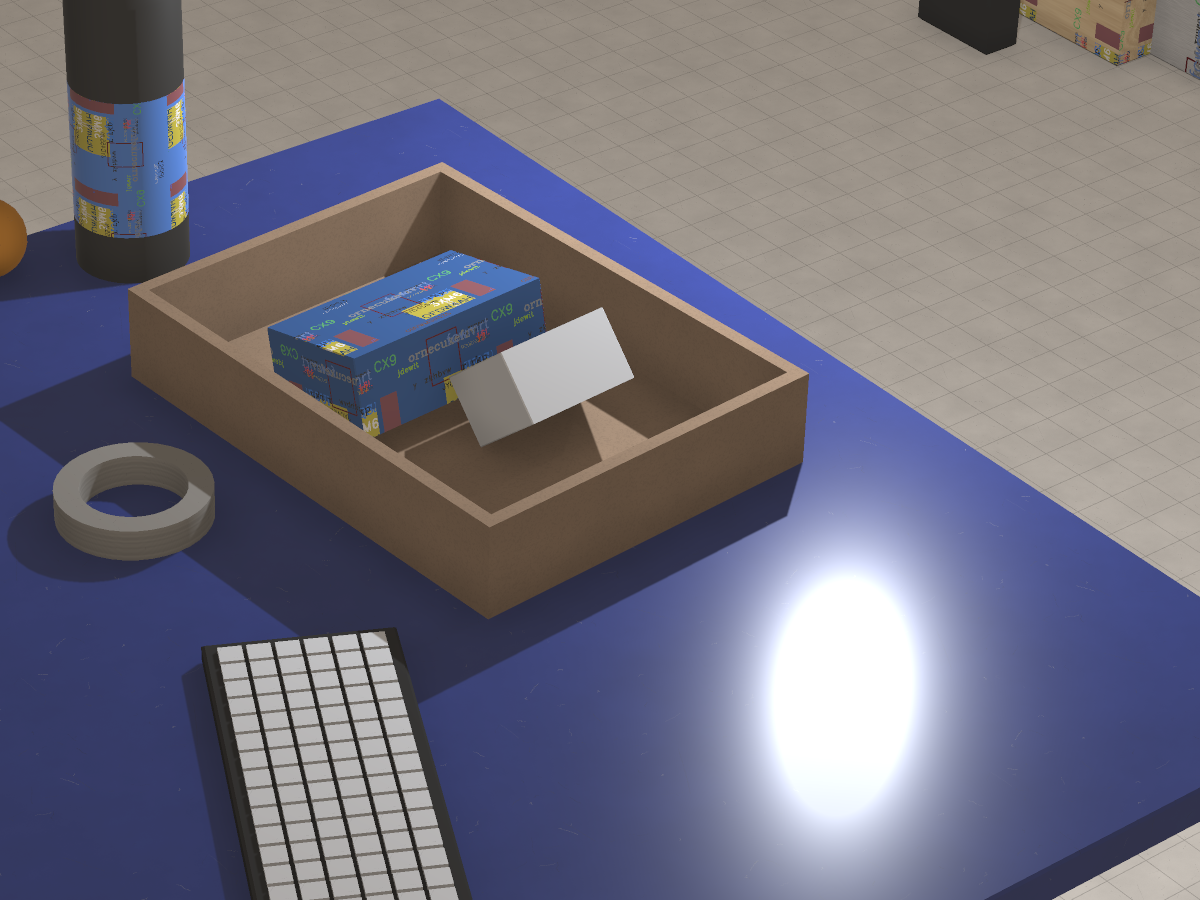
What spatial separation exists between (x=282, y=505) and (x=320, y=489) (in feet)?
0.098

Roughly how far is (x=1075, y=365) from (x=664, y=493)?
1.762 metres

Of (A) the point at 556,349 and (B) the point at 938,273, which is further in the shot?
(B) the point at 938,273

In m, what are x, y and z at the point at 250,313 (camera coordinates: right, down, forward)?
(-0.262, -0.102, 2.822)

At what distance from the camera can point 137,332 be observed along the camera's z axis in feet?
9.026

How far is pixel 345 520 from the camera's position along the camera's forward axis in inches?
103.50

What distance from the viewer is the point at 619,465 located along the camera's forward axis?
100.97 inches

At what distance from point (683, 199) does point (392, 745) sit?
2.269 m

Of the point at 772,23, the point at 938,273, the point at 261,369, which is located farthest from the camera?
the point at 772,23

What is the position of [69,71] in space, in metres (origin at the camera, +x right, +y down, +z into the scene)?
(-0.397, -0.283, 2.819)

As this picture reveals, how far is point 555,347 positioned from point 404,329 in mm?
109

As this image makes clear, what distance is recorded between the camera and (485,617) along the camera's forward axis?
8.331ft

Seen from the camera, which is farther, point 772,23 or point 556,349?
point 772,23

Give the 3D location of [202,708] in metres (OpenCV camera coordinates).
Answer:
(-0.258, 0.168, 2.446)

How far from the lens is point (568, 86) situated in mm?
4832

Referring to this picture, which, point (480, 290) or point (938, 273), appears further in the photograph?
point (938, 273)

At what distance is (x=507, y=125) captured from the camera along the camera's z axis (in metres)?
4.740

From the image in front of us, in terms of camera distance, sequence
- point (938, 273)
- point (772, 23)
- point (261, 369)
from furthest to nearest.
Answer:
1. point (772, 23)
2. point (938, 273)
3. point (261, 369)

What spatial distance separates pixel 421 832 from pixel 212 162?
241.9cm

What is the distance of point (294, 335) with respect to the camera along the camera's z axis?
106.28 inches

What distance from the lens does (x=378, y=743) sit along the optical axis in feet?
7.850

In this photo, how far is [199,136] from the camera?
4692mm

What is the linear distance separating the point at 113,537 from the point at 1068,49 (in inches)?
103.75
